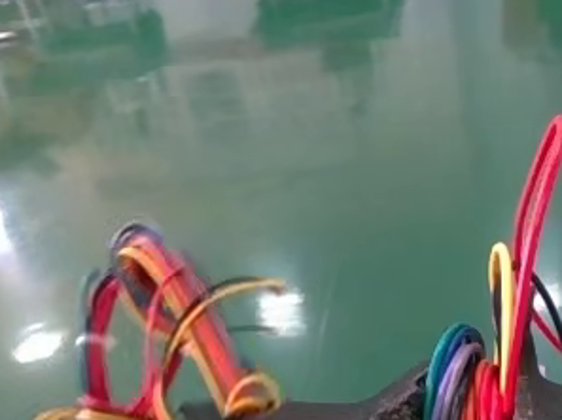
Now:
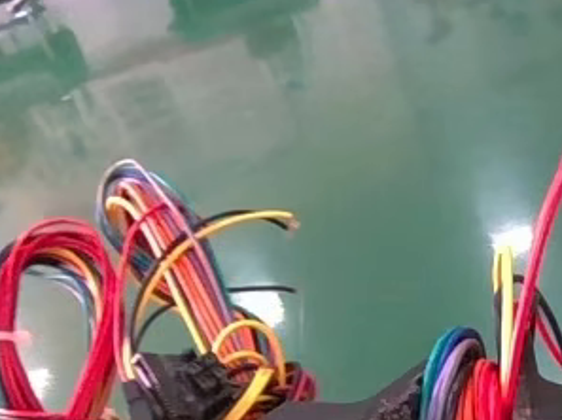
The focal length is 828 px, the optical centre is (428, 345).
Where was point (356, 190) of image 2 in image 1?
[401, 221]
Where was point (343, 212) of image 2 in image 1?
[385, 240]
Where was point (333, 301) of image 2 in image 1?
[359, 324]
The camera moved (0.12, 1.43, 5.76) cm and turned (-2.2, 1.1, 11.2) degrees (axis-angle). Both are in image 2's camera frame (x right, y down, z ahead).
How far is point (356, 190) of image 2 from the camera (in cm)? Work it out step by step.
In image 1: (401, 221)
Lens distortion: small
Corrected for the turn = (401, 221) rotated by (2.2, -1.1, -11.2) degrees = (358, 198)
Disparity in y = 198 - 190 = 8 px, too small to triangulate
Estimated depth ≈ 243.5 cm
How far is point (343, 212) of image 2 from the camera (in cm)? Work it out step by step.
In image 1: (385, 240)
Lens distortion: small
Corrected for the turn = (385, 240) rotated by (2.2, -1.1, -11.2) degrees = (346, 220)
Disparity in y = 220 - 212 = 8 px, too small to triangulate
Estimated depth ≈ 236.4 cm
